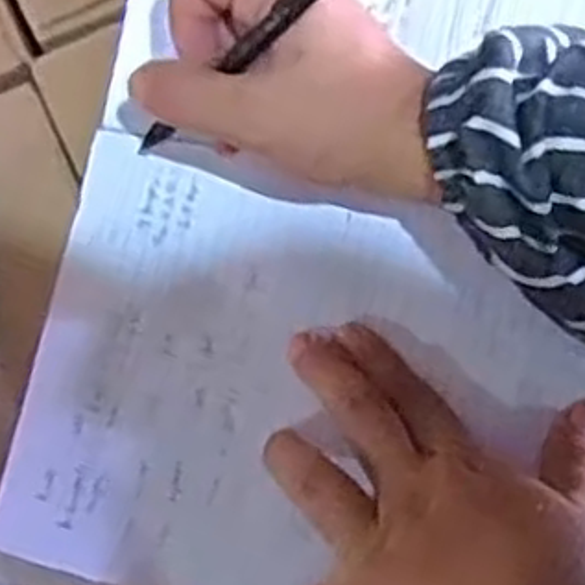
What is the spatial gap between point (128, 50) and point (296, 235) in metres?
0.11

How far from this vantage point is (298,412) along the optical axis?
0.44 metres

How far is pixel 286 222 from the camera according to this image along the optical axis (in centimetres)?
45.2

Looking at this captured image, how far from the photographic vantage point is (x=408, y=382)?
417 millimetres

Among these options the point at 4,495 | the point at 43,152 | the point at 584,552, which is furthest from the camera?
the point at 43,152

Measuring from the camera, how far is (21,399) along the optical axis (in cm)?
42.8

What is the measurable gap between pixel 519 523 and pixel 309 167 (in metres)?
0.15

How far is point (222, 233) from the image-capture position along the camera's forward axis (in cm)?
45.2

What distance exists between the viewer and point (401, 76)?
1.378 ft

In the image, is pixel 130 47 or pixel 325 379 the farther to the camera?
pixel 130 47

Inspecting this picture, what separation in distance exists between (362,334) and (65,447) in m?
0.12

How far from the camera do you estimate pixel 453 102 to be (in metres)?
0.39

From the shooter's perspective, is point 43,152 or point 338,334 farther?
point 43,152

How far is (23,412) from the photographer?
0.42 m

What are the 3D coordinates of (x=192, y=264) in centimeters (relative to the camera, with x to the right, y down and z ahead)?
(-3.8, -1.0, 45.0)

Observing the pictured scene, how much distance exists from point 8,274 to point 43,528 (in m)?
0.10

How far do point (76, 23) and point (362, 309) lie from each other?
174 millimetres

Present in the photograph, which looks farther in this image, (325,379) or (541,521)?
(325,379)

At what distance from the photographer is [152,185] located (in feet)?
1.51

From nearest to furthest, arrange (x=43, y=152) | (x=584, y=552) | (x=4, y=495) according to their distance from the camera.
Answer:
(x=584, y=552)
(x=4, y=495)
(x=43, y=152)

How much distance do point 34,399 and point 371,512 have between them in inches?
5.30

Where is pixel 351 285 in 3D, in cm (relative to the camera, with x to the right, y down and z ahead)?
(2.3, -0.3, 44.7)

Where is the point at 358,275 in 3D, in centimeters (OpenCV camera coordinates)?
(2.6, -0.6, 44.7)
